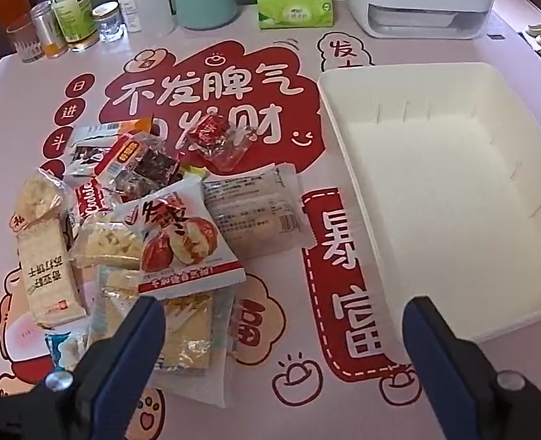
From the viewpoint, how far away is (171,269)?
1.091 feet

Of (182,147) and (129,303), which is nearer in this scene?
(129,303)

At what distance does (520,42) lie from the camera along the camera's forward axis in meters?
0.596

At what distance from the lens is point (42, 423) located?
0.063 meters

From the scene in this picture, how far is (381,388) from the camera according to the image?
312 millimetres

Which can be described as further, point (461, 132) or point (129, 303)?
point (461, 132)

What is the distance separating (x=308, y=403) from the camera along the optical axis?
1.019ft

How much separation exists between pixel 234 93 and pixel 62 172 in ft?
0.871

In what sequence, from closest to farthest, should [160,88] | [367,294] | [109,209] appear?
1. [367,294]
2. [109,209]
3. [160,88]

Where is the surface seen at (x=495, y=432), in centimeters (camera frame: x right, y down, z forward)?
(4.6, 4.5, 6.2)

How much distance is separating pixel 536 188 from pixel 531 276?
0.104m

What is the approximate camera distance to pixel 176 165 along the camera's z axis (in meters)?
0.418

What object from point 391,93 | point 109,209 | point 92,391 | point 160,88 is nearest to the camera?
point 92,391

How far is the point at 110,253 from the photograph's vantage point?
14.58 inches

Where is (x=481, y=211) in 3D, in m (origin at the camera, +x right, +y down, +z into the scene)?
(0.241, -0.008, 0.398)

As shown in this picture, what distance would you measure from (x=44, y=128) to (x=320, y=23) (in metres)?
0.494

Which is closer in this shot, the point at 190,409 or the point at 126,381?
the point at 126,381

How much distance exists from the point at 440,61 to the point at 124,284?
0.569m

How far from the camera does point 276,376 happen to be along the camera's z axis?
326 mm

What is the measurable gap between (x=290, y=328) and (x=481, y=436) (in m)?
0.293

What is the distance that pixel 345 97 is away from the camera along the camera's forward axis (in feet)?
1.450

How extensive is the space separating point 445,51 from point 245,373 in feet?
1.919

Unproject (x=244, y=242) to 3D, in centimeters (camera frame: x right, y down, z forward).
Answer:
(-2.4, 2.1, 36.3)
